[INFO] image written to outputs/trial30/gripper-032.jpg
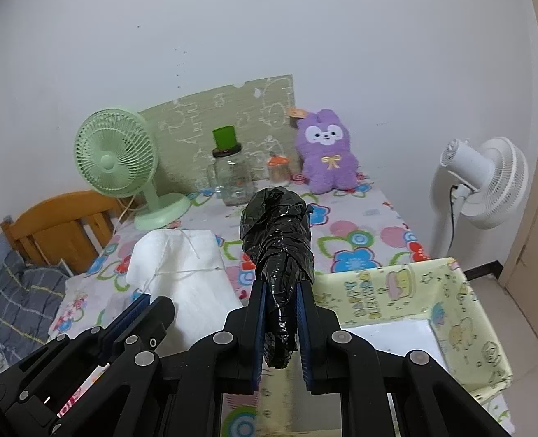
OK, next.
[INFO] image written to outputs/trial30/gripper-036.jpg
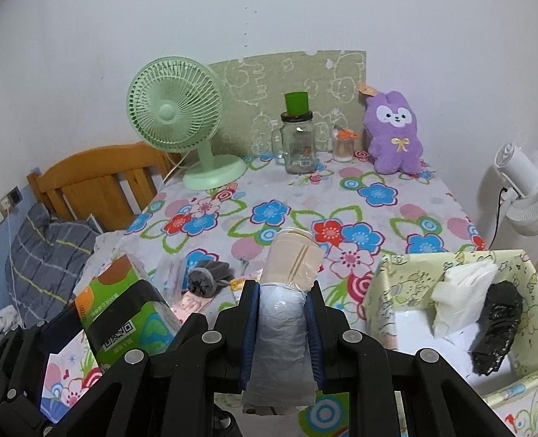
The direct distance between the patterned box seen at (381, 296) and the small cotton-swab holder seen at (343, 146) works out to 48.0 centimeters.
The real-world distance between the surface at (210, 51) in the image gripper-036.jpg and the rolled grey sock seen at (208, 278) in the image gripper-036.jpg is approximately 58.4 centimeters.
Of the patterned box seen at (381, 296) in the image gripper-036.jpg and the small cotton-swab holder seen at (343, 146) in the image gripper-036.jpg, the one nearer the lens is the patterned box.
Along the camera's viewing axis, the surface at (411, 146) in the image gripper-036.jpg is 50.4 centimeters out.
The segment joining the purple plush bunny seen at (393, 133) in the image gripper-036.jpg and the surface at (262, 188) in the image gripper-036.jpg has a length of 32.7 centimeters.
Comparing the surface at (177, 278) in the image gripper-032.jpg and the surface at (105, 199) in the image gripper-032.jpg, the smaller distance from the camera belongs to the surface at (177, 278) in the image gripper-032.jpg.
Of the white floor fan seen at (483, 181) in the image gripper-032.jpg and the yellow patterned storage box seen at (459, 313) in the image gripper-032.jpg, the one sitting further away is the white floor fan.
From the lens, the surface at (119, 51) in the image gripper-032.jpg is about 52.0 centimeters away.
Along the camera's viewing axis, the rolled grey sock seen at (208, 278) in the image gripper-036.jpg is 31.4 centimeters out.
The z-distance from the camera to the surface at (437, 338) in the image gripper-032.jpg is 22.1 centimeters.
